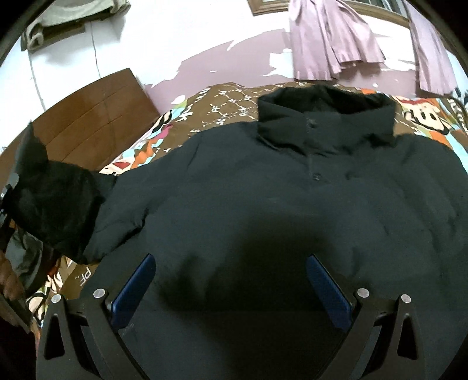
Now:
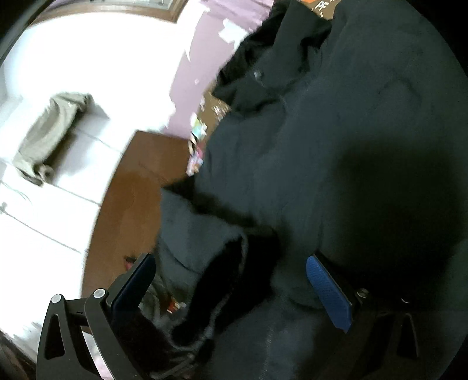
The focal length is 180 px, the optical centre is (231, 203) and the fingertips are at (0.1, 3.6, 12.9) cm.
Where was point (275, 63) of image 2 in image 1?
[334, 127]
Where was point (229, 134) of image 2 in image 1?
[236, 145]
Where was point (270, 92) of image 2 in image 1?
[306, 143]
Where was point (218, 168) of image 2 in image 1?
[202, 170]
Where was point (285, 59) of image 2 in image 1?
[343, 132]
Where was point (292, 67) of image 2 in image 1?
[342, 142]
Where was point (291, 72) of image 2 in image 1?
[338, 145]
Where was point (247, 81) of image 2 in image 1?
[299, 118]
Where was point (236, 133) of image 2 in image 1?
[245, 148]
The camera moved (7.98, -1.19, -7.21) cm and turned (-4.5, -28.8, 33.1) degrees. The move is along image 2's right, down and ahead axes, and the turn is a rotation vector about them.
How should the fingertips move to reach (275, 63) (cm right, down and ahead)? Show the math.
Same point in image 1: (334, 127)
Lens distortion: significant, but it mostly cancels in the depth
With the camera's turn undone = (334, 127) rotated by (4.5, 28.8, -33.1) degrees = (407, -39)
Disparity in x = 407 - 275 = 132 px
Pixels from centre = 407 - 231 = 176 px
Depth = (focal length * move right - pixels from centre * move ahead) / disparity = (180 * 7.98 - 176 * (-7.21)) / 132 = (1436.4 - (-1268.96)) / 132 = 2705.36 / 132 = 20.5 cm
Right of the camera: about 6.7 cm
Down from the camera: about -21.4 cm
From the fingertips = (right, down, depth) - fingertips = (6.7, -21.4, 20.5) - (0.1, 3.6, 12.9) = (6.6, -25.0, 7.6) cm
Would closing now pinch that exact spot? no
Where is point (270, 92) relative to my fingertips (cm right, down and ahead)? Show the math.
Same point in image 1: (306, 143)
Lens distortion: significant, but it mostly cancels in the depth
With the camera's turn undone = (306, 143) rotated by (4.5, 28.8, -33.1) degrees = (373, 24)
Disparity in x = 373 - 270 = 103 px
Pixels from centre = 373 - 231 = 142 px
Depth = (focal length * move right - pixels from centre * move ahead) / disparity = (180 * 7.98 - 142 * (-7.21)) / 103 = (1436.4 - (-1023.82)) / 103 = 2460.22 / 103 = 23.9 cm
Right of the camera: about 6.2 cm
Down from the camera: about -17.6 cm
From the fingertips = (right, down, depth) - fingertips = (6.2, -17.6, 23.9) - (0.1, 3.6, 12.9) = (6.1, -21.2, 11.0) cm
Would closing now pinch that exact spot? no
